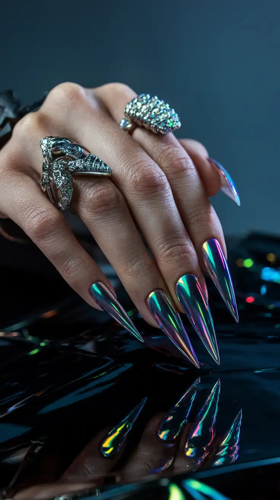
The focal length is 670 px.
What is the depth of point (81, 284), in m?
0.26
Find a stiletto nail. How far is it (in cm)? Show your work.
Position in the image: (198, 311)
Endpoints: (184, 275), (219, 363)
Apparent size = sqrt((219 - 184)^2 + (363 - 275)^2) = 95 px
Actual size ≈ 3.5 cm
Depth = focal length * actual size / apparent size = 670 * 3.5 / 95 = 24.7 cm
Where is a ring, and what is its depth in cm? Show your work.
Position in the image: (66, 168)
Endpoints: (52, 202), (77, 144)
Apparent size = sqrt((77 - 52)^2 + (202 - 144)^2) = 63 px
Actual size ≈ 2.6 cm
Depth = focal length * actual size / apparent size = 670 * 2.6 / 63 = 27.7 cm
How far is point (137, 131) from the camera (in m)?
0.30
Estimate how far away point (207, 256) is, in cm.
26.2
